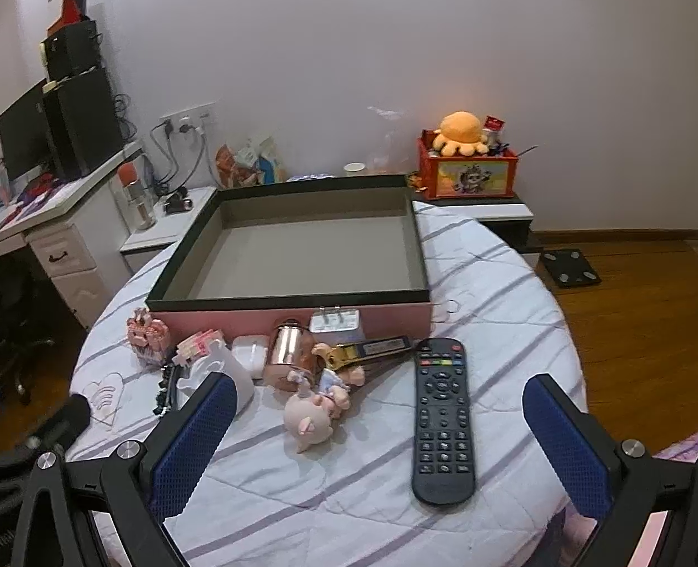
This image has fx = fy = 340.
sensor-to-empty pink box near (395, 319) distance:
29.8 centimetres
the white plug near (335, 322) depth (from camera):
28.3 centimetres
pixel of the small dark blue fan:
not found
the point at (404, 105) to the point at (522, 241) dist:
65.5 centimetres
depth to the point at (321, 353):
27.0 centimetres
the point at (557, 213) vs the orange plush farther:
the point at (557, 213)
